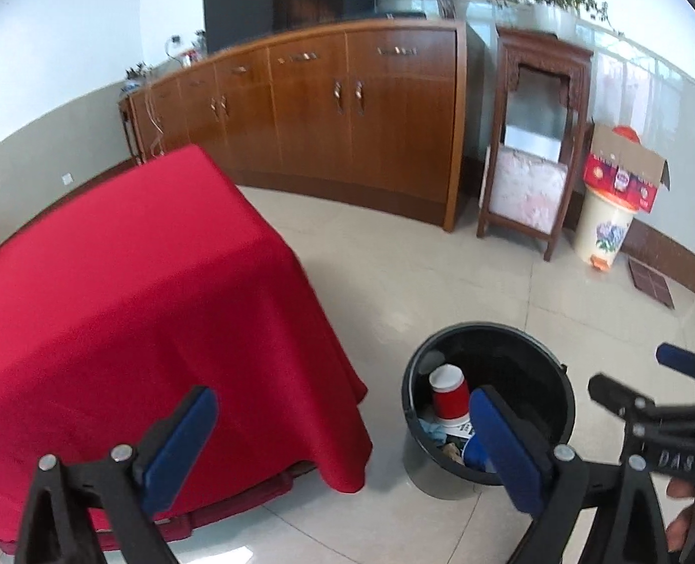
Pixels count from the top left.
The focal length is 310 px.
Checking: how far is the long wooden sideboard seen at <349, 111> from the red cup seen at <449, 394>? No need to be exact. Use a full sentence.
The distance of the long wooden sideboard seen at <349, 111> from the red cup seen at <449, 394> is about 40 inches.

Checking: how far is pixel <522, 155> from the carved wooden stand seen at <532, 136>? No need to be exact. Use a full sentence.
The distance of pixel <522, 155> from the carved wooden stand seen at <532, 136> is about 6 inches.

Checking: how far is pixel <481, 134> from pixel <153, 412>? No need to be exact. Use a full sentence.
The distance of pixel <481, 134> from pixel <153, 412> is about 57 inches.

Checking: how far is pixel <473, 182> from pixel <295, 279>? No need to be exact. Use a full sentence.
The distance of pixel <473, 182> from pixel <295, 279> is about 51 inches.

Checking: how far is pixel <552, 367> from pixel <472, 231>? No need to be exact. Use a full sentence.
The distance of pixel <552, 367> from pixel <472, 231> is about 33 inches.

